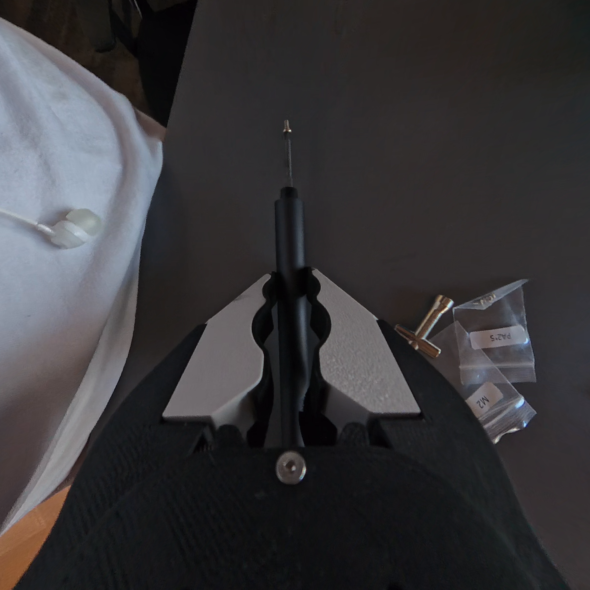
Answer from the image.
Estimate the camera's range to the white shirt at (80, 147). Measure in inches. Format: JSON
Answer:
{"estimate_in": 5}
dist the earbud at (75, 228) to the white shirt at (80, 147) (inches)? Format: JSON
Answer:
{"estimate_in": 2}
Figure out whether the tiny screw at (286, 125) or the earbud at (75, 228) is nearer the camera. Format: JSON
Answer:
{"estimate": "earbud"}
How far is the black screwdriver at (289, 242) from the tiny screw at (286, 125) (inches)? Format: JSON
Answer:
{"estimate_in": 3}
